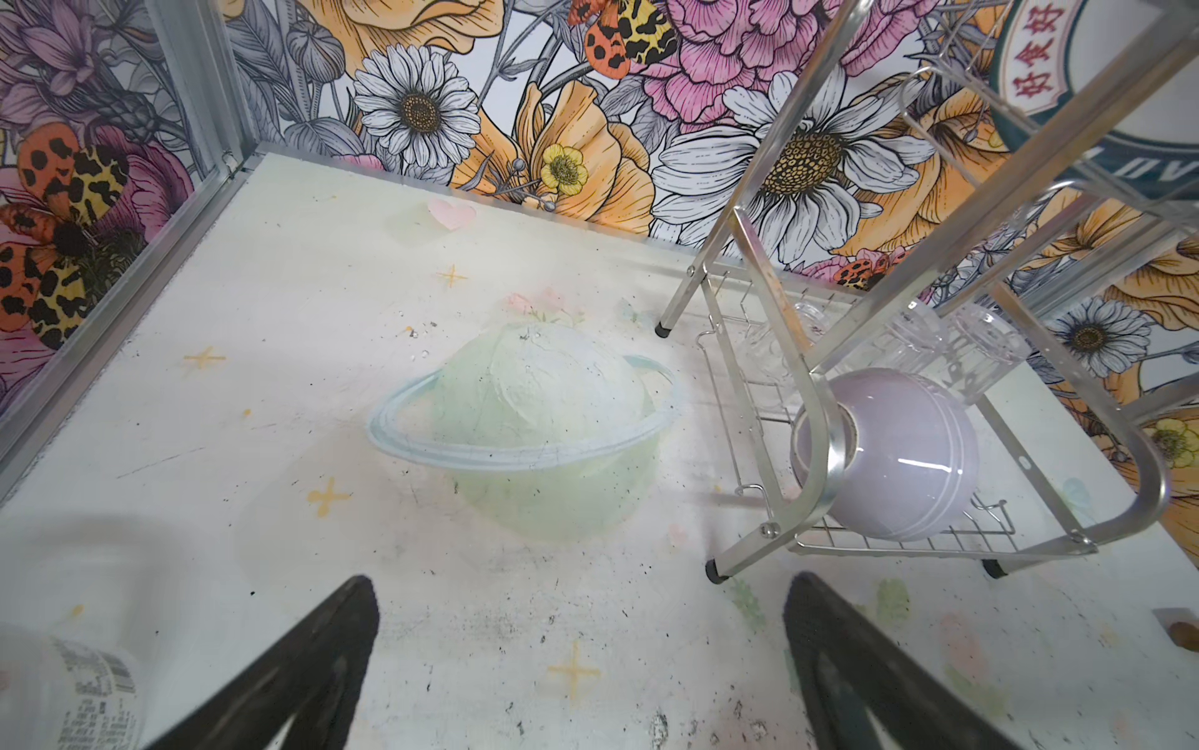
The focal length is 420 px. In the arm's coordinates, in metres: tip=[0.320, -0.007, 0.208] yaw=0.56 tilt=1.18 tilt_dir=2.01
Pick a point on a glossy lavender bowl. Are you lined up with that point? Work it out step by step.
Glossy lavender bowl: at (909, 482)
Going straight down, the gripper lands at: (483, 689)
Error right in the image ≈ 0.230 m
Error up in the image ≈ 0.088 m
Image right, in the arm's axes = (cos(yaw), sin(yaw)) = (cos(0.56), sin(0.56)) = (0.847, 0.531)
Image up, in the arm's axes = (-sin(yaw), cos(yaw)) = (-0.531, 0.847)
Move = error right · image right + error up · image up = 0.230 · (0.847, 0.531) + 0.088 · (-0.531, 0.847) = (0.148, 0.197) m
Goal = tip + move = (0.320, -0.007) + (0.148, 0.197) = (0.468, 0.190) m
Length of the move = √(0.148² + 0.197²) = 0.246 m
Lined up (within 0.02 m)? 0.246 ≥ 0.02, so no
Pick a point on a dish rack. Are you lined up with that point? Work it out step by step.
Dish rack: at (797, 527)
Going straight down, the gripper lands at: (483, 689)
Error right in the image ≈ 0.158 m
Error up in the image ≈ 0.065 m
Image right, in the arm's axes = (cos(yaw), sin(yaw)) = (cos(0.56), sin(0.56)) = (0.847, 0.531)
Image up, in the arm's axes = (-sin(yaw), cos(yaw)) = (-0.531, 0.847)
Move = error right · image right + error up · image up = 0.158 · (0.847, 0.531) + 0.065 · (-0.531, 0.847) = (0.099, 0.139) m
Goal = tip + move = (0.320, -0.007) + (0.099, 0.139) = (0.419, 0.132) m
Length of the move = √(0.099² + 0.139²) = 0.171 m
Lined up (within 0.02 m)? 0.171 ≥ 0.02, so no
